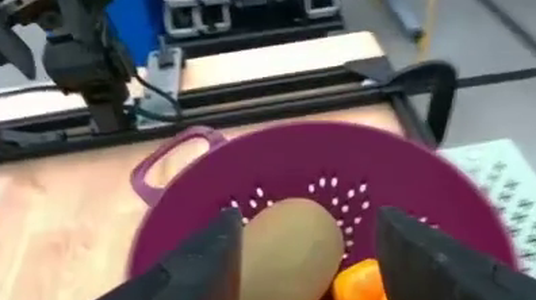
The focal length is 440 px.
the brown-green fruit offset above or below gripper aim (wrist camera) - 0.059 m down
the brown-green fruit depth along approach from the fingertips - 0.068 m
